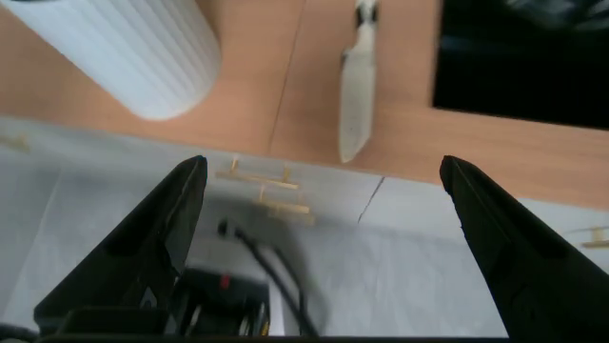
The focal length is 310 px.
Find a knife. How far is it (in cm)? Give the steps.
Location: (358, 90)
Opposite edges: (341, 80), (375, 82)
Apparent size = √((375 − 341)² + (82 − 80)²) = 34 px
Physical size ≈ 4.7 cm
Depth = focal length × physical size / apparent size = 310 × 4.7 / 34 = 42.9 cm
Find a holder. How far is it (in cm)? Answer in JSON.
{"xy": [133, 48], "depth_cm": 31.5}
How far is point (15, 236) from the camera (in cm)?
118.0
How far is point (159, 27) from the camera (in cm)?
31.7
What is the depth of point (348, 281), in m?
1.127
